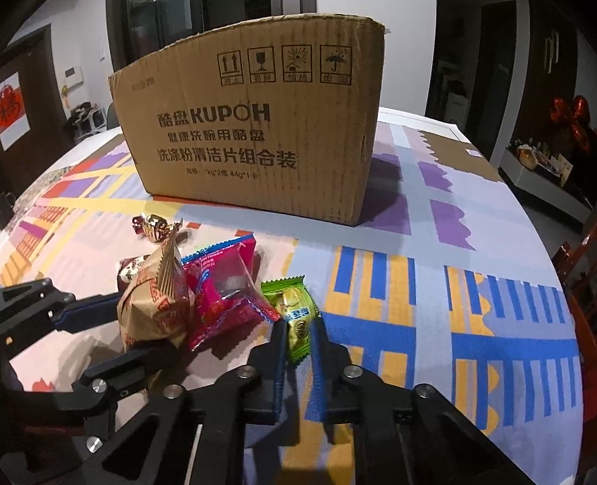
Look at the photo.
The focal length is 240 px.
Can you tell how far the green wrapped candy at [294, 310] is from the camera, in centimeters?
12.6 cm
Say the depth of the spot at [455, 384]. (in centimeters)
9.7 cm
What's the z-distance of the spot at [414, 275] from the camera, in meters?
0.153 m
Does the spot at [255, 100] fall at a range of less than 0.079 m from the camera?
no
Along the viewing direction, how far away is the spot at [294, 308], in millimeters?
127 mm
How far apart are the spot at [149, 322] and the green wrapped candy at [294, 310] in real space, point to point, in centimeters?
7.4 cm
